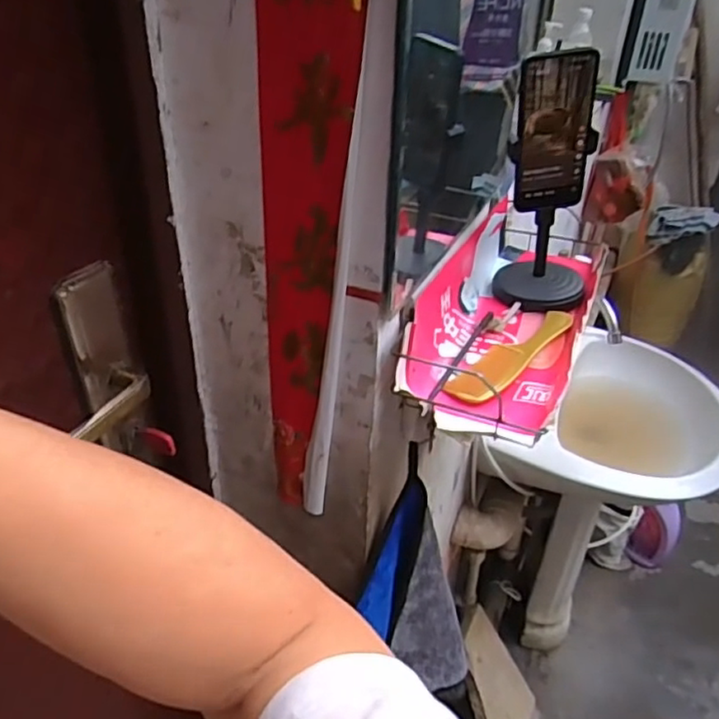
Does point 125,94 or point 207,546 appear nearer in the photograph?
point 207,546

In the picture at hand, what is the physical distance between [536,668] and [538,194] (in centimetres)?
137.4

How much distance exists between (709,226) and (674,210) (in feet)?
0.472

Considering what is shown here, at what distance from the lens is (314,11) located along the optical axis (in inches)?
17.30

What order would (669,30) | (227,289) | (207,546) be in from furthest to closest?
(669,30) → (227,289) → (207,546)

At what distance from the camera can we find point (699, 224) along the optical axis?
247.4cm

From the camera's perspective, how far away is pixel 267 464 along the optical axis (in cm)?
68.7

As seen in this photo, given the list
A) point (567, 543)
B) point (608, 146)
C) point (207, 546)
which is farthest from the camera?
point (608, 146)

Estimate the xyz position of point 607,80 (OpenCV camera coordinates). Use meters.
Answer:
(0.729, -0.821, 1.851)

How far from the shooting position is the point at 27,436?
0.717ft

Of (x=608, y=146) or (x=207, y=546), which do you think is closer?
(x=207, y=546)

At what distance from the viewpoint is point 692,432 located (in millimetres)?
1282

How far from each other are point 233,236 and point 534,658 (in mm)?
1516

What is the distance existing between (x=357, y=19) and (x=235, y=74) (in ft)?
0.360

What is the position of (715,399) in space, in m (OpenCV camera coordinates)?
(0.752, 0.085, 1.330)

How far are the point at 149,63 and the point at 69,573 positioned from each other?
1.334 feet

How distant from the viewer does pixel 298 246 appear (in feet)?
1.745

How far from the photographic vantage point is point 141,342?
590mm

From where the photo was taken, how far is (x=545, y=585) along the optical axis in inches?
61.68

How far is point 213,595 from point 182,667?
30mm

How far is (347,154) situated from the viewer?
47.2 centimetres

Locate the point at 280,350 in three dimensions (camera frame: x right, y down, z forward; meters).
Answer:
(-0.075, -0.008, 0.596)

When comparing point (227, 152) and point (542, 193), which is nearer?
point (227, 152)
